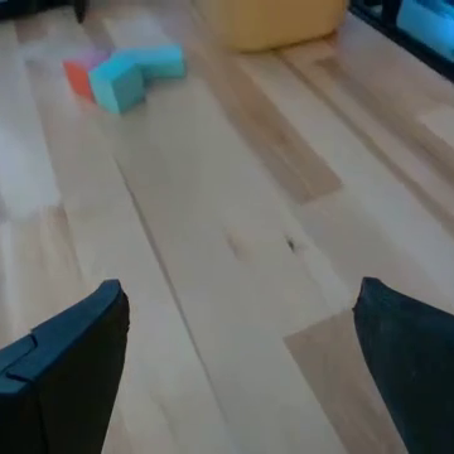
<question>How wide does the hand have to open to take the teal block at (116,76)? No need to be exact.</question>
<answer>4 cm</answer>
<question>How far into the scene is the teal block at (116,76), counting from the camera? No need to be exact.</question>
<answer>31 cm</answer>
